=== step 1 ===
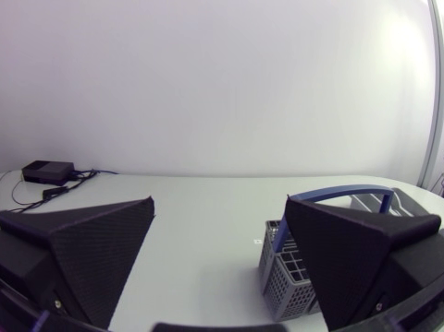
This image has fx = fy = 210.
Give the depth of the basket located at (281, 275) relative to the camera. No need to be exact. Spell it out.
Twenty-six centimetres
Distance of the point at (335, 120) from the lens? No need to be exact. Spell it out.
Seventy-nine centimetres
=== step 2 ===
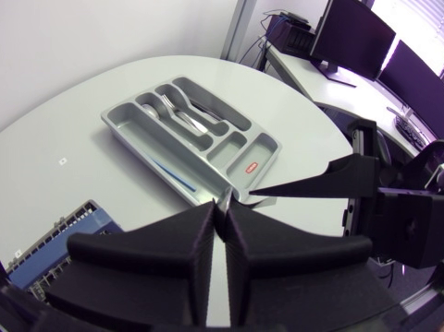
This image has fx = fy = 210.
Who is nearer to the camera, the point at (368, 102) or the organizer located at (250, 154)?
The organizer located at (250, 154)
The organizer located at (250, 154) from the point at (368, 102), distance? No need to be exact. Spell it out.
One hundred fourteen centimetres
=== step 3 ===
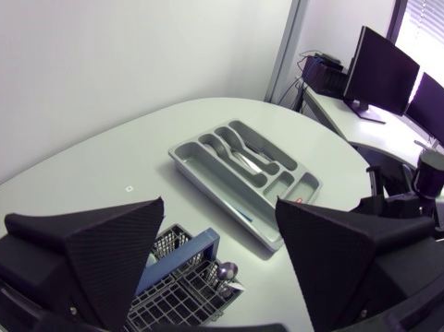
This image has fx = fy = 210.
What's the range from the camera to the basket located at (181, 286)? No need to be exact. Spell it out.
Twenty-five centimetres
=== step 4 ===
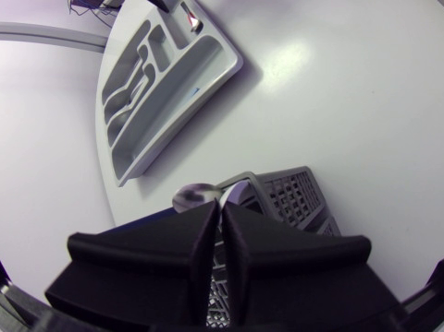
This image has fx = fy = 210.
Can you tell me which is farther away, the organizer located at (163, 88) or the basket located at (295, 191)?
The organizer
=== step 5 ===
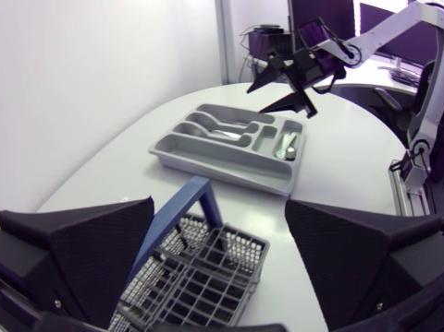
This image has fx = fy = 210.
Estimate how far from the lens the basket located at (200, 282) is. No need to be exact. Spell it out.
Twenty centimetres
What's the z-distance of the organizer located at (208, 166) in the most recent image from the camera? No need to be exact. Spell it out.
Forty-five centimetres
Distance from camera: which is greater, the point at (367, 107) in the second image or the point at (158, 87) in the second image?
The point at (367, 107) in the second image
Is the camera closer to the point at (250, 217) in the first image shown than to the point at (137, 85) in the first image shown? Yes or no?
Yes
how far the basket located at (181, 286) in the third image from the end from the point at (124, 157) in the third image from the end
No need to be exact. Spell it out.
Forty-two centimetres
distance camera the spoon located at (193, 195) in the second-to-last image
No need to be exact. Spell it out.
Twelve centimetres
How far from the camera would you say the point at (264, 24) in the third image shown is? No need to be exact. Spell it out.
Ninety-one centimetres
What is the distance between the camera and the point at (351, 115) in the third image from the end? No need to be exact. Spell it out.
One hundred nine centimetres
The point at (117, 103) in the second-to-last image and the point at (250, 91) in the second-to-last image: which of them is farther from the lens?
The point at (117, 103) in the second-to-last image
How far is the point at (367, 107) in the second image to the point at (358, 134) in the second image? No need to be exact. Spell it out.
One hundred twenty-two centimetres
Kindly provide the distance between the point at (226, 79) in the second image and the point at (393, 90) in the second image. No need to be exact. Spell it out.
One hundred thirty-eight centimetres
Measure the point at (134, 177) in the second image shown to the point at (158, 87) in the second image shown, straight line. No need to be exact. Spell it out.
Twenty-six centimetres
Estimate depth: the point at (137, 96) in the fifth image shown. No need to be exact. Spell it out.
Seventy-seven centimetres
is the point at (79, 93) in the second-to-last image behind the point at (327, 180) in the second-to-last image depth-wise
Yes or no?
Yes
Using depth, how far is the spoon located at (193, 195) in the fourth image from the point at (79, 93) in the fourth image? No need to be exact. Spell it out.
Ninety-four centimetres
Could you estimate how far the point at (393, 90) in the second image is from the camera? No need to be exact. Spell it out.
One hundred twelve centimetres
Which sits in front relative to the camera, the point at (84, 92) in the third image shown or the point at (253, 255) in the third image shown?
The point at (253, 255) in the third image shown
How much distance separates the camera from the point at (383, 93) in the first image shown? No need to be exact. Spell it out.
Seventy-six centimetres
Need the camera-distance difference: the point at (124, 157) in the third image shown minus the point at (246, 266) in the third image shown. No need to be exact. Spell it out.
Fifteen centimetres
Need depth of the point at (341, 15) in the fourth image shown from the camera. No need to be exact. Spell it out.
Sixteen centimetres
